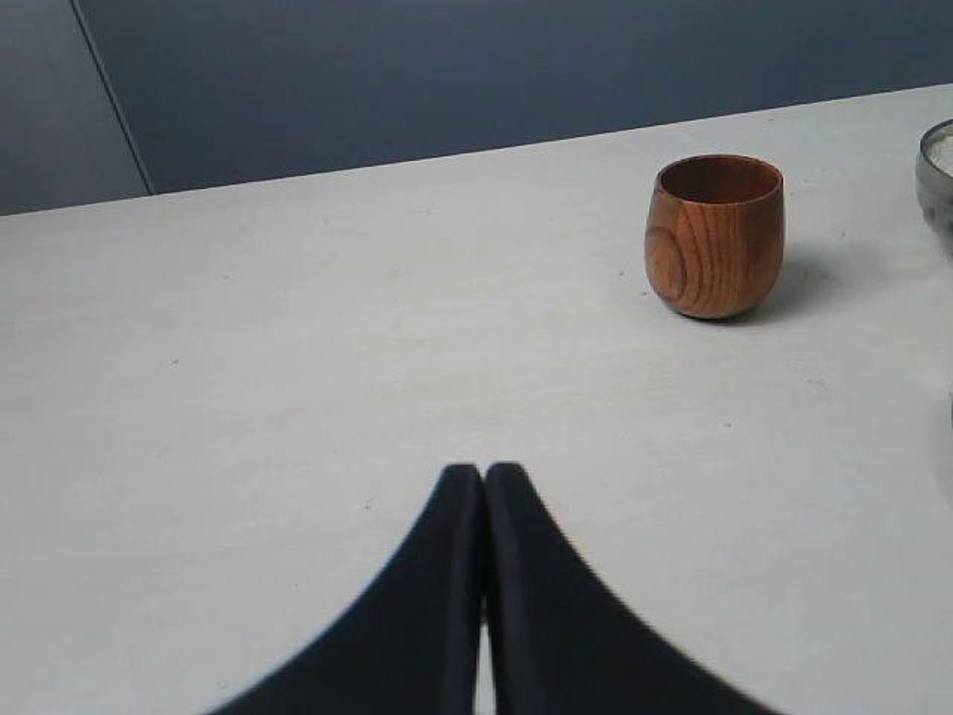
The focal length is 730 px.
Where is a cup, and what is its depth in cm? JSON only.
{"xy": [715, 237], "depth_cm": 41.3}
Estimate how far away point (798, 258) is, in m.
0.501
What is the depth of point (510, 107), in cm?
94.7
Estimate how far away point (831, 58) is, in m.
0.944
